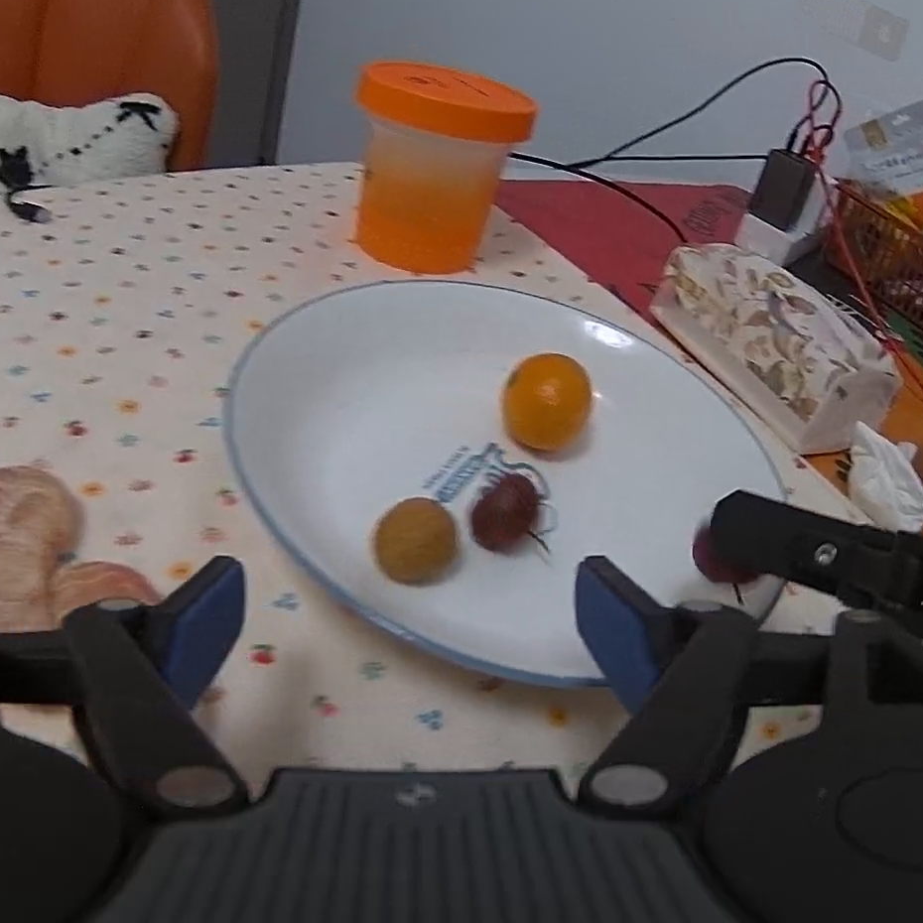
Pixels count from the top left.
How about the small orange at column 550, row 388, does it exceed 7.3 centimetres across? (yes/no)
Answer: No.
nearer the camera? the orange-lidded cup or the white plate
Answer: The white plate is nearer.
